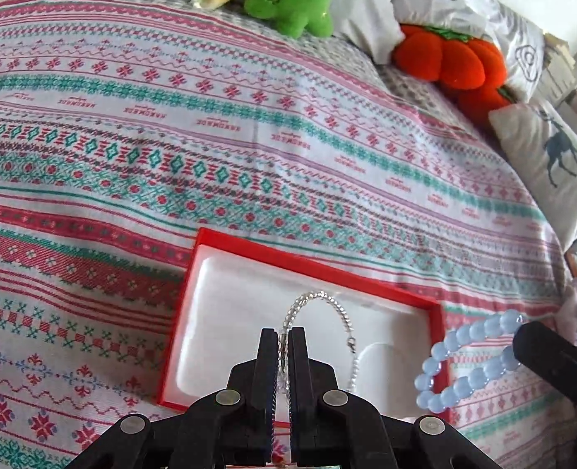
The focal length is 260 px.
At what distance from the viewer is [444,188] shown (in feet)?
1.369

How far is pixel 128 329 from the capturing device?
0.176 meters

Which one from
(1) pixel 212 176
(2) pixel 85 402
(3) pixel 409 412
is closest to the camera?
(2) pixel 85 402

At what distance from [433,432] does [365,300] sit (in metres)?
0.151

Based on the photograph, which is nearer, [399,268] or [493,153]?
[399,268]

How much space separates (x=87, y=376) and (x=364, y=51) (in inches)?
34.20

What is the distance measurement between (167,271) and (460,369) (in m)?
0.309

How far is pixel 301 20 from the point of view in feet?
1.597

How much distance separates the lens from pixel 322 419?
73mm

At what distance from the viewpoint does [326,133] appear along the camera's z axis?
35.0cm

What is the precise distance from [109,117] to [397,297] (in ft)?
0.991

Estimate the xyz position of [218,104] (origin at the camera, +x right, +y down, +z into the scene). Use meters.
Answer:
(-0.075, -0.142, 0.300)

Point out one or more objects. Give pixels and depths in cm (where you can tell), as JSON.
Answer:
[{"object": "red box", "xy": [311, 271], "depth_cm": 19.0}, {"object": "patterned bedspread", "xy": [162, 141], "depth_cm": 24.3}, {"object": "clear bead bracelet", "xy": [320, 302]}]

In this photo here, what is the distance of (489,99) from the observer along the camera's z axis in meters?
0.651

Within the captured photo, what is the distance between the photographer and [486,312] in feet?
1.118

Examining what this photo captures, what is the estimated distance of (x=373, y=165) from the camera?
1.218 feet

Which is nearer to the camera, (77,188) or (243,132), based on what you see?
(77,188)

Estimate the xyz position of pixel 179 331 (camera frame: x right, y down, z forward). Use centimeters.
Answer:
(-5.9, 5.2, 14.9)
